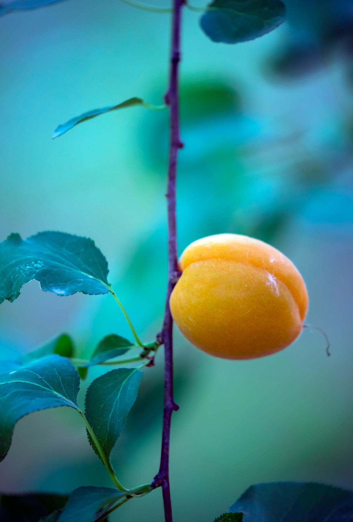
what is distance of the apricot @ (238, 297) to the camera
Answer in a sentence.

Relative to the camera, the apricot @ (238, 297) sits at a depth of 15.6 centimeters.

Of the spot at (93, 401) and the leaf petiole @ (106, 362), which one is farther from the camera? Answer in a sentence.

Checking the leaf petiole @ (106, 362) against the spot at (93, 401), the farther from the camera turns out to be the leaf petiole @ (106, 362).

Camera-to-green leaf @ (98, 112) range? Answer in a sentence.

The distance between the camera and the green leaf @ (98, 112) comes out to 17.5 centimeters.

What depth does the camera see the spot at (211, 19) at? Answer in a sentence.

By my estimate, the spot at (211, 19) is 20.1 centimeters from the camera.

